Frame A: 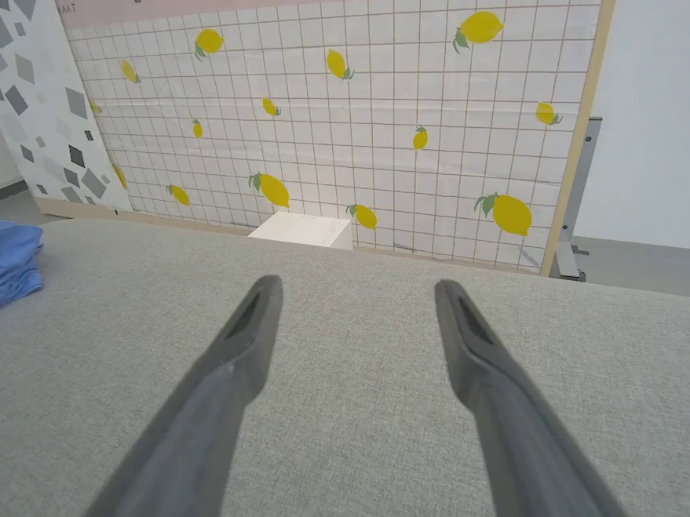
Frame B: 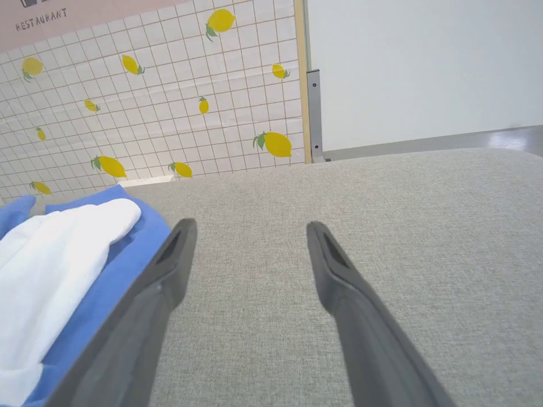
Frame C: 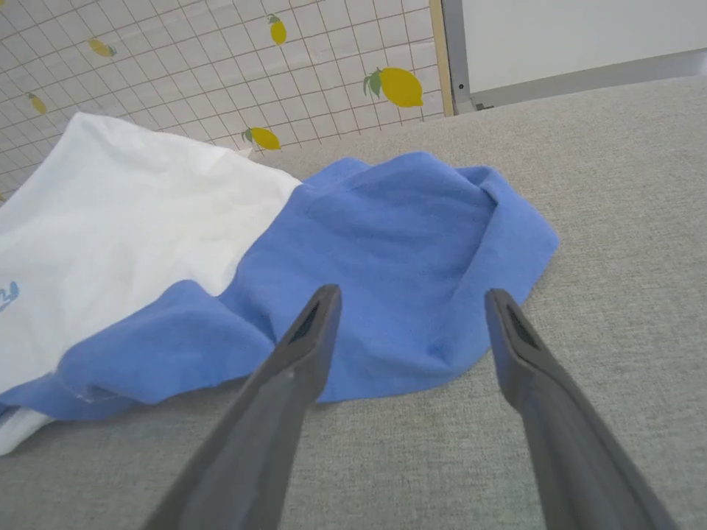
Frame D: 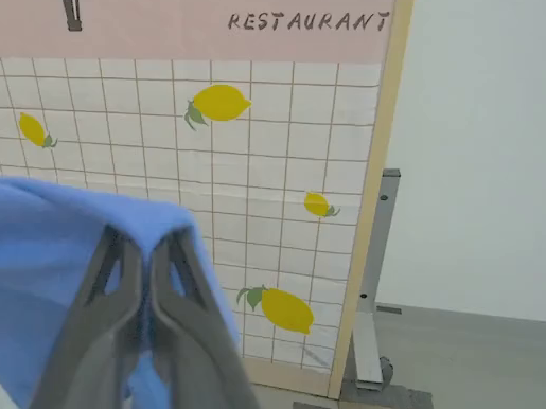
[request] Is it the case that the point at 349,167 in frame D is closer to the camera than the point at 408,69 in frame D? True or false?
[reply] True.
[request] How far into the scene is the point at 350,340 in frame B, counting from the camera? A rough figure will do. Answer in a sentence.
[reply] The camera depth at the point at 350,340 in frame B is 7cm.
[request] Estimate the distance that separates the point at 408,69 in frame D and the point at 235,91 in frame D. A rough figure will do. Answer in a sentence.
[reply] The distance of the point at 408,69 in frame D from the point at 235,91 in frame D is about 29cm.
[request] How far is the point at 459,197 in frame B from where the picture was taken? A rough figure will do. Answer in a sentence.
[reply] Relative to the camera, the point at 459,197 in frame B sits at a depth of 29cm.
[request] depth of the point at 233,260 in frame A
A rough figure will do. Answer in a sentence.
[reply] Looking through the camera, the point at 233,260 in frame A is about 43cm away.
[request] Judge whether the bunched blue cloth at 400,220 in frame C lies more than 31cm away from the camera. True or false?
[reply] False.
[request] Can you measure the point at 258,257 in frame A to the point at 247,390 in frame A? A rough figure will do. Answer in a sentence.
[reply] The point at 258,257 in frame A and the point at 247,390 in frame A are 36cm apart.
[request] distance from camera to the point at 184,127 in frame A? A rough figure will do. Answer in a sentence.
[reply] The camera is separated from the point at 184,127 in frame A by 104cm.
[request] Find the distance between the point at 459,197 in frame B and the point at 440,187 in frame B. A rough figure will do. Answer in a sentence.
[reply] The Euclidean distance from the point at 459,197 in frame B to the point at 440,187 in frame B measures 2cm.
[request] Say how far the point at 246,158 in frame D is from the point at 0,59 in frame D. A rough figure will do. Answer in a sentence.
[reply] From the point at 246,158 in frame D to the point at 0,59 in frame D it is 37cm.
